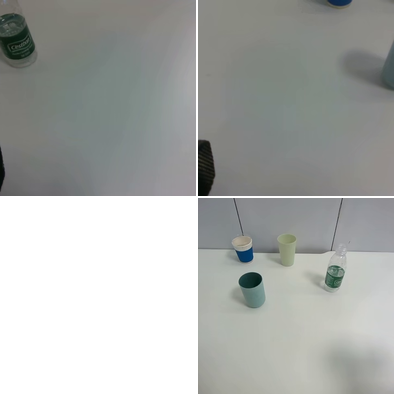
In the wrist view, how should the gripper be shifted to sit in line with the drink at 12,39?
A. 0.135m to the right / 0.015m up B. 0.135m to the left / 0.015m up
B. 0.135m to the left / 0.015m up
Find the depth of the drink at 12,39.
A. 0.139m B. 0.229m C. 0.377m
C. 0.377m
